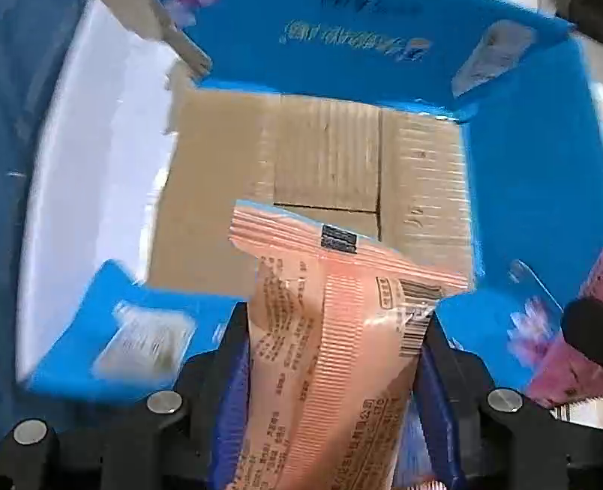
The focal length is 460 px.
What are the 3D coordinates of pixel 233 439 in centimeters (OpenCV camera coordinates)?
(-1.4, 3.9, 8.4)

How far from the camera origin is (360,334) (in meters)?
0.10

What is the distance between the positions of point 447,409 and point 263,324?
0.05 meters

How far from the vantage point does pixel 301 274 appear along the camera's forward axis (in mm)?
107

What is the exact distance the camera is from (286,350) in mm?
104

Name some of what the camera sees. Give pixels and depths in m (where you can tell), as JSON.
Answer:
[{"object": "orange snack packet", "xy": [327, 359], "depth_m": 0.103}, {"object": "blue cardboard box", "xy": [521, 149]}]

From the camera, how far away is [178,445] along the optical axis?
71 mm

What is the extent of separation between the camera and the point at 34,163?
0.944 feet

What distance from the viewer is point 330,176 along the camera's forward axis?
1.107 ft

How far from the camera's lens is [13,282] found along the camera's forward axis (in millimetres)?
273

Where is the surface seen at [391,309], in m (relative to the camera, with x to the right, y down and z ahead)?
(0.021, 0.015, 0.104)

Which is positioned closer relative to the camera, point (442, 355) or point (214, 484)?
point (214, 484)

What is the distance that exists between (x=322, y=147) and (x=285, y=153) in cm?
2.9

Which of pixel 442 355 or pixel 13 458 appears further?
pixel 442 355

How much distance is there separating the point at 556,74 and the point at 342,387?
0.32 m

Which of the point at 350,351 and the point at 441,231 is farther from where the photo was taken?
the point at 441,231

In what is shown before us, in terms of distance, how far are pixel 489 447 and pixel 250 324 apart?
0.06 m

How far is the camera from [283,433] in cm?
10.7
